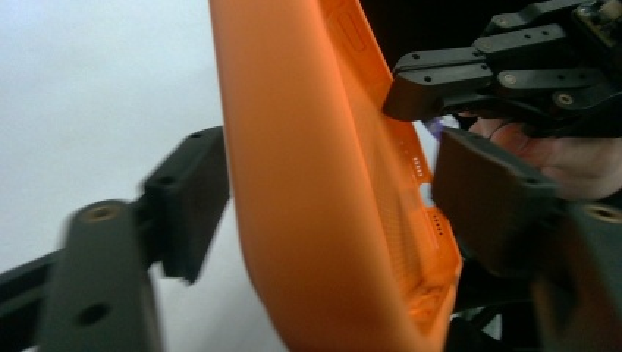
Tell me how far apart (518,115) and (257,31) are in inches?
4.68

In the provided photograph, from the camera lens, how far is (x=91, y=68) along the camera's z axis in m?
0.210

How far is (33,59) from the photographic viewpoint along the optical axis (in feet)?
0.624

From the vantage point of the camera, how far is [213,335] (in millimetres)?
187

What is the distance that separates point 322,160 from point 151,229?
0.150 feet

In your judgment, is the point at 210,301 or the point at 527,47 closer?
the point at 527,47

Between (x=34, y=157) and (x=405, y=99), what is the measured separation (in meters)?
0.192

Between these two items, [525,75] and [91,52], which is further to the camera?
[91,52]

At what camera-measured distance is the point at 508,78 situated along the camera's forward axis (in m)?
0.125

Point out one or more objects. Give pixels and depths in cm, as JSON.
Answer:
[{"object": "case", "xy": [308, 182], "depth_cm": 5.4}]

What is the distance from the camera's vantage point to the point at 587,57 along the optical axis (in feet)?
0.445

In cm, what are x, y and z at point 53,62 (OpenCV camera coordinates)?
(-16.1, -7.1, 19.7)

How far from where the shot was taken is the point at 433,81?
0.120m

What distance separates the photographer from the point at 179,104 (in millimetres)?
241

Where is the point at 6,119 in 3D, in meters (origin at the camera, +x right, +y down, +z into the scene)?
(-0.163, -0.030, 0.170)

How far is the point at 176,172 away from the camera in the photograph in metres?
0.077

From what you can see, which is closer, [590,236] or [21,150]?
[590,236]

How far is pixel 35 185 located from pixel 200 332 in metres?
0.119
